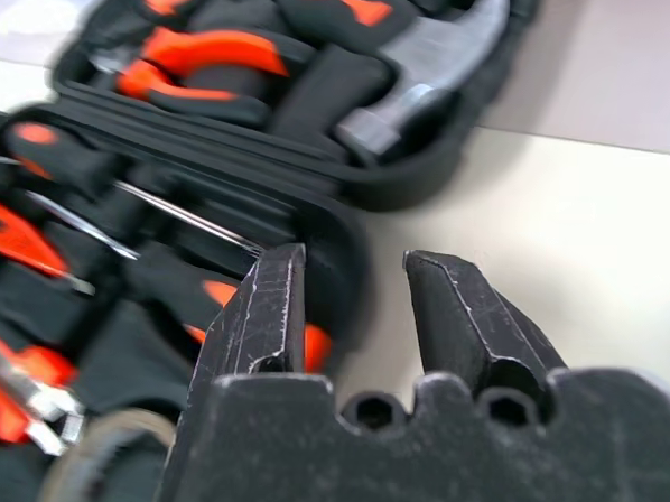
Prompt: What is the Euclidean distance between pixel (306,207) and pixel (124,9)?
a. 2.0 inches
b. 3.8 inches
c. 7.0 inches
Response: c

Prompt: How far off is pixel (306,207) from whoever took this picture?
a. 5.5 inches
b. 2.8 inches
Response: a

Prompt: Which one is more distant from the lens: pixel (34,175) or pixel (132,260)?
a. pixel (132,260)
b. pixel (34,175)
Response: b

